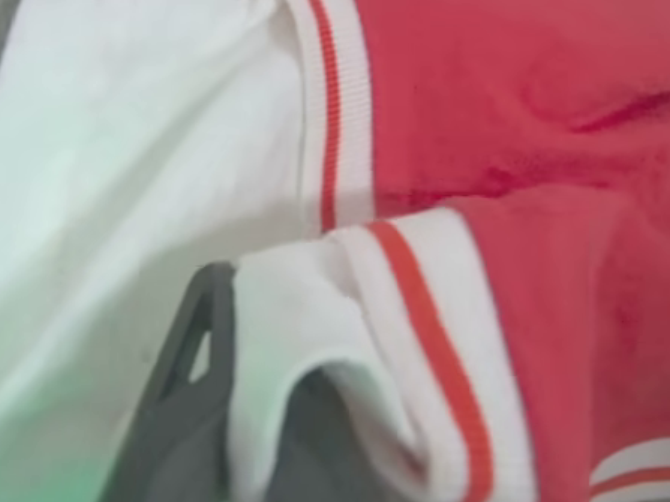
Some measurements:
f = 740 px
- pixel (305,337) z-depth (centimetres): 8.2
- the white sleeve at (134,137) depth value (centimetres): 12.0
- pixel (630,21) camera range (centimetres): 19.8
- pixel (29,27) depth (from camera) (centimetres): 11.5
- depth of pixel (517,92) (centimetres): 16.7
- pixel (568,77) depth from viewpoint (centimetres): 17.6
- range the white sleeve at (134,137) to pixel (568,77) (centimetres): 10.7
